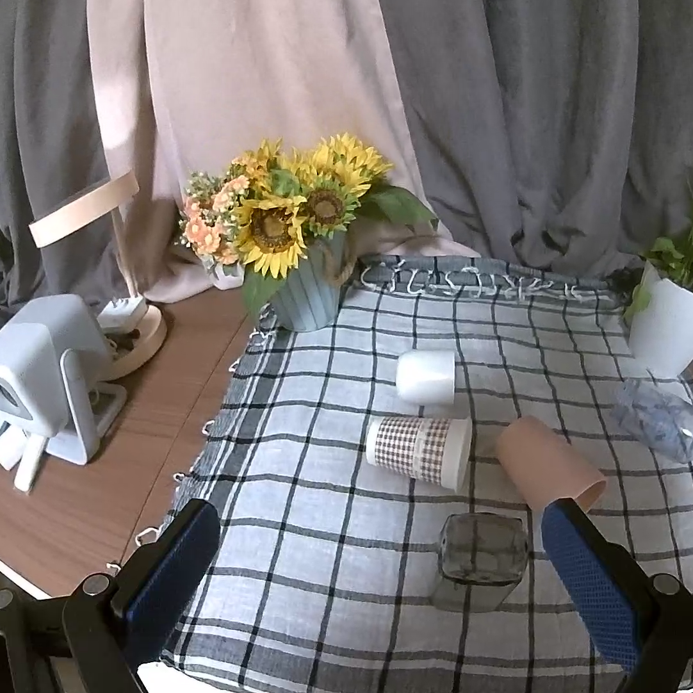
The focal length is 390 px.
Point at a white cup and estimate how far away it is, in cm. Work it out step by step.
Position in the image: (425, 375)
Opposite edges: (395, 377), (455, 377)
Size in the image = 455 - 395 = 60 px
True size ≈ 6.5 cm
Depth = focal length × true size / size in the image = 390 × 6.5 / 60 = 42.2 cm
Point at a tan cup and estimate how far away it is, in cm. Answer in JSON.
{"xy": [539, 462], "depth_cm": 33.5}
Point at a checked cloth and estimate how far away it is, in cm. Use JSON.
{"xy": [312, 606], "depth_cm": 30.3}
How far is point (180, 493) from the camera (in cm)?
38.3
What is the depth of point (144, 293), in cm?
66.7
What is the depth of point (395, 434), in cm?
37.0
